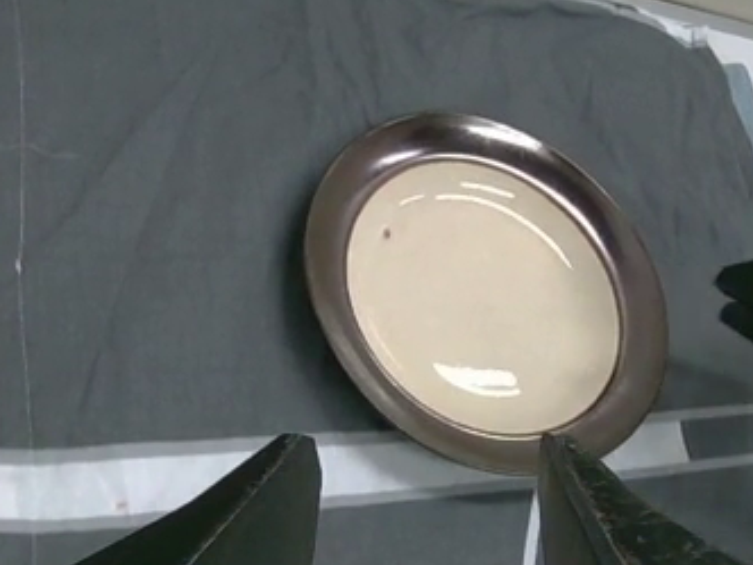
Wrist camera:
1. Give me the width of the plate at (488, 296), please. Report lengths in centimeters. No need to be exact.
22 centimeters.
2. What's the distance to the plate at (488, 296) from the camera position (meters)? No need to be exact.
0.51 meters.
